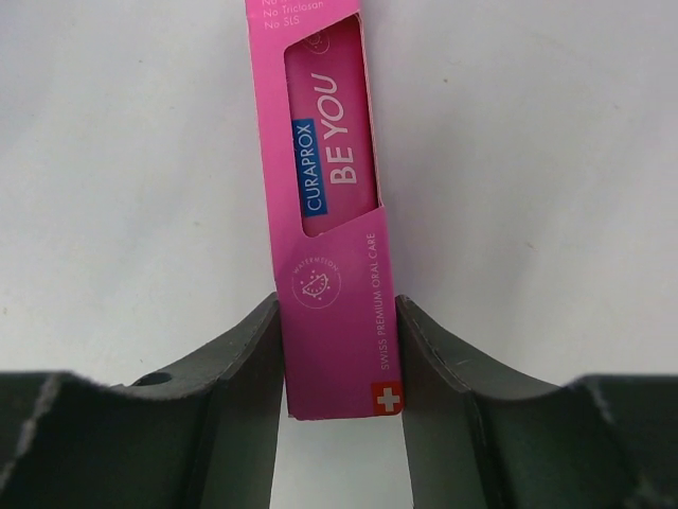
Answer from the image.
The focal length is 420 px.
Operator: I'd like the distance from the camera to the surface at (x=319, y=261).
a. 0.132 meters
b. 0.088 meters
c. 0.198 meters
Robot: a
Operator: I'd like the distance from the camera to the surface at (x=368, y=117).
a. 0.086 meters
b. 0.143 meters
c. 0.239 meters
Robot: b
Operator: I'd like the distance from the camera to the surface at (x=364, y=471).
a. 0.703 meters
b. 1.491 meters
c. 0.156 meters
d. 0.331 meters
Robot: c
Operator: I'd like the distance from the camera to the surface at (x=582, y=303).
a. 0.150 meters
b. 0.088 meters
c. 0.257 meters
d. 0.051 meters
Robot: a
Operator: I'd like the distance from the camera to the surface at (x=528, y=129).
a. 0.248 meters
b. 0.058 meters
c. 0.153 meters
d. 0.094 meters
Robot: c
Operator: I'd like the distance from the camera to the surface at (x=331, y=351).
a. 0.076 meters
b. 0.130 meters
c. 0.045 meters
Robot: b
